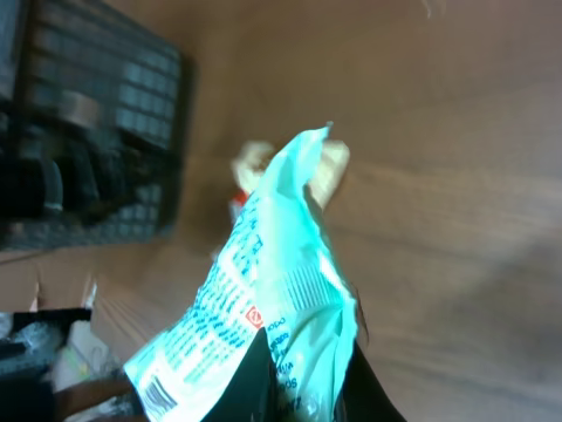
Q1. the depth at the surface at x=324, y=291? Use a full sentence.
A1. In this image, the depth of the surface at x=324, y=291 is roughly 8.7 cm.

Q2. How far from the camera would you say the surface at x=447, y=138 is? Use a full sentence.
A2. The depth at the surface at x=447, y=138 is 36.1 cm.

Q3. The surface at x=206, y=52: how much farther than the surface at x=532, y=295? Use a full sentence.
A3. The range offset of the surface at x=206, y=52 beyond the surface at x=532, y=295 is 38.3 cm.

